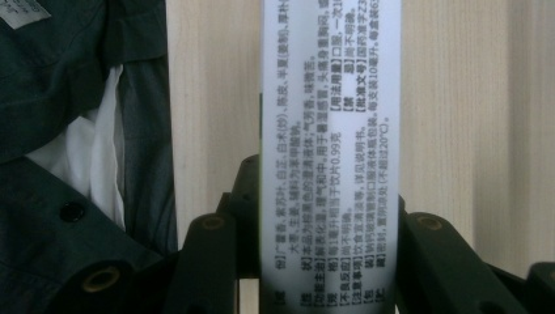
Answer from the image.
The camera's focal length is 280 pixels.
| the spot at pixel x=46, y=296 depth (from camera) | 7.9 inches |
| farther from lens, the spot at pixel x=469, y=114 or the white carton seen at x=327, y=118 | the spot at pixel x=469, y=114 |
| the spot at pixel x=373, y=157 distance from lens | 2.6 inches |
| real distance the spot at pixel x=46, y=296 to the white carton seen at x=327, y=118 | 9.8 inches |
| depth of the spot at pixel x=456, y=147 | 6.1 inches |
